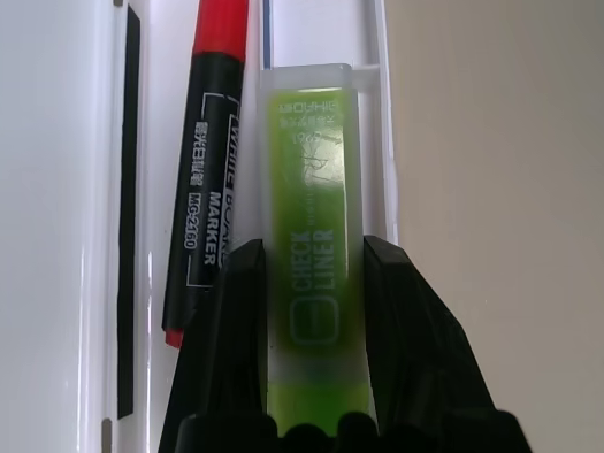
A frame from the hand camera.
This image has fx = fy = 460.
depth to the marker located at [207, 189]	136 mm
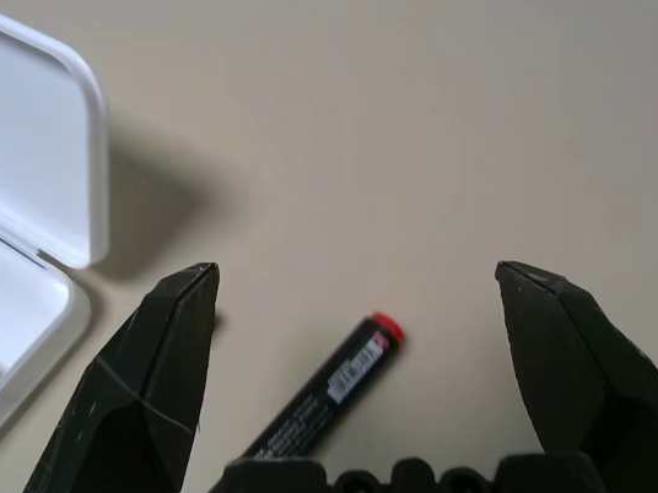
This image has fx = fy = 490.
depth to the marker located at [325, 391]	175 mm
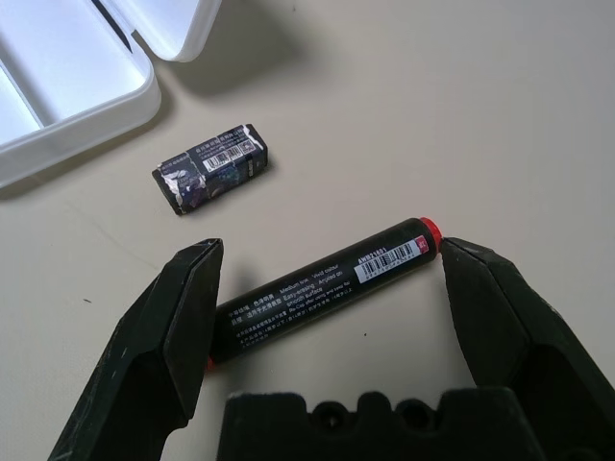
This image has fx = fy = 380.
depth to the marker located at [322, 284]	130 mm
